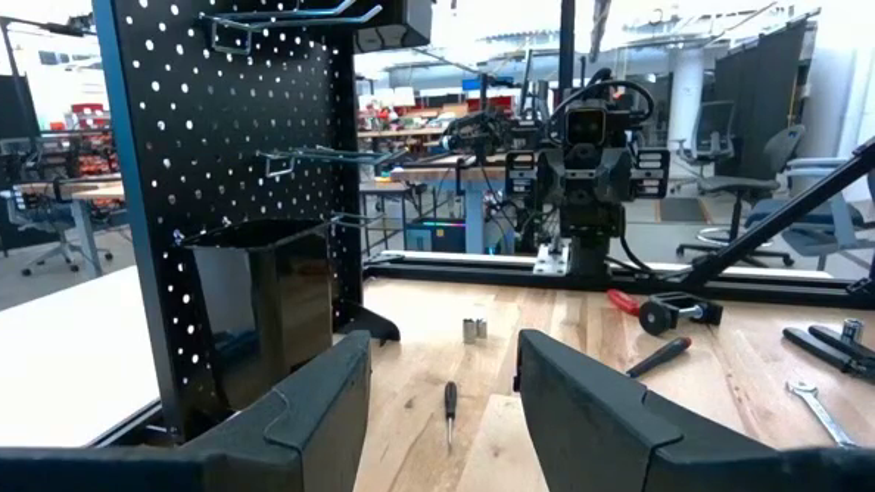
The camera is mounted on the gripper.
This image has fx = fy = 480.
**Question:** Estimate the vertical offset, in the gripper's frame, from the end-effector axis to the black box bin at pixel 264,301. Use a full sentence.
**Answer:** The TCP, moving up or down in the gripper's own frame to center on the black box bin at pixel 264,301, needs to go 7.3 cm down.

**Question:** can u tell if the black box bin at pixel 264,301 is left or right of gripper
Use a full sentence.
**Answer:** For alignment with the black box bin at pixel 264,301, the direction of travel is left.

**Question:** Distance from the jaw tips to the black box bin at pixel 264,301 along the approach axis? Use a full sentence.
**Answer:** The remaining forward travel before the fingers are even with the black box bin at pixel 264,301 is 19.3 cm.

